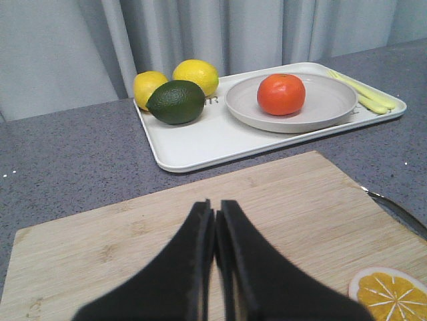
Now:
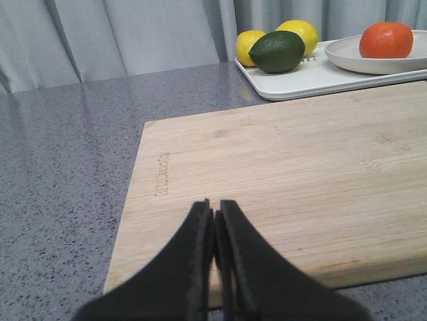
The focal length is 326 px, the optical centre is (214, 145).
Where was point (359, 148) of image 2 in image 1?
hidden
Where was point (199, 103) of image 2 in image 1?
[90, 177]
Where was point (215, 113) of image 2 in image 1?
[105, 210]
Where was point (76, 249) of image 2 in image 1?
out of view
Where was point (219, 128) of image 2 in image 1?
[107, 240]
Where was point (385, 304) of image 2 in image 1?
out of view
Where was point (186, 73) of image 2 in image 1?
[78, 118]
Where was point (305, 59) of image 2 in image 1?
[208, 101]
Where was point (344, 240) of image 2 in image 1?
out of view
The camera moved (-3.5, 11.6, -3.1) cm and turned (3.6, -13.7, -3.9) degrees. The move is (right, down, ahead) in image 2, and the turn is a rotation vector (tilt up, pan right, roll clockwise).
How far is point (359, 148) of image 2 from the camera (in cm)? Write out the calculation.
Same point in image 1: hidden, so can't triangulate
Estimated depth ≈ 26.1 cm
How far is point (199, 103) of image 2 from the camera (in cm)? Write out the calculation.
Same point in image 1: (90, 177)
Lens distortion: small
Without the rotation = (90, 177) rotated by (-3.6, 13.7, 3.9) degrees = (170, 190)
Parallax in y = 190 − 103 = 87 px
Pixels from centre = 190 − 145 = 45 px
Depth = (focal length × move down − pixels from centre × move ahead) / parallax = (326 × 11.6 − 45 × (-3.1)) / 87 = (3781.6 − (-139.5)) / 87 = 3921.1 / 87 = 45.1 cm
